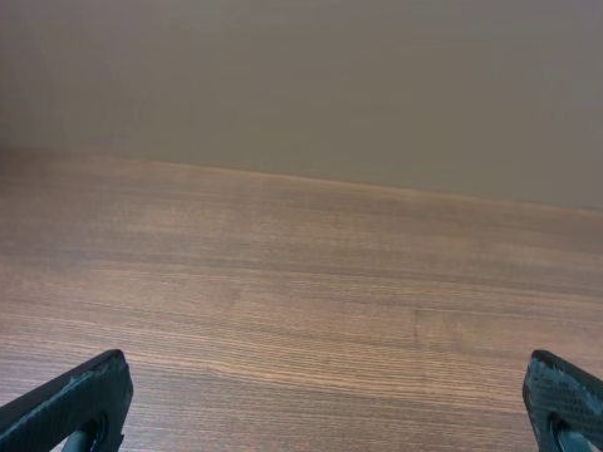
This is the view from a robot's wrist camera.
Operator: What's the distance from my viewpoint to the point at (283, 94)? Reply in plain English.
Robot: In this image, the depth of the point at (283, 94) is roughly 0.565 meters.
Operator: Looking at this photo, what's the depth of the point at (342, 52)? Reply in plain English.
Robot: Relative to the camera, the point at (342, 52) sits at a depth of 0.527 meters.
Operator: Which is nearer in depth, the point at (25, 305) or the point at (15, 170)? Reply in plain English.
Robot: Of the point at (25, 305) and the point at (15, 170), the lower depth value goes to the point at (25, 305).
